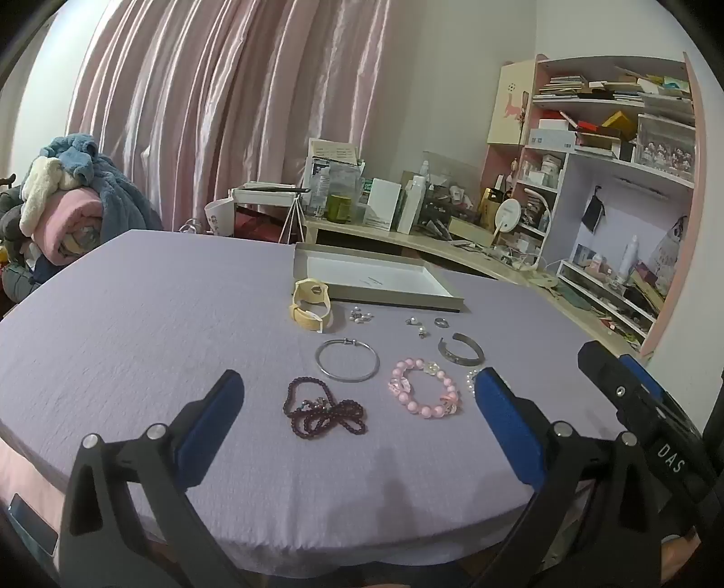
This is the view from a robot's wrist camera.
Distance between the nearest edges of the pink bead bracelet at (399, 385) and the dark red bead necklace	40 millimetres
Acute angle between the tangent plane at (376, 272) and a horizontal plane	2 degrees
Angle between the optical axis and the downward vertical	65 degrees
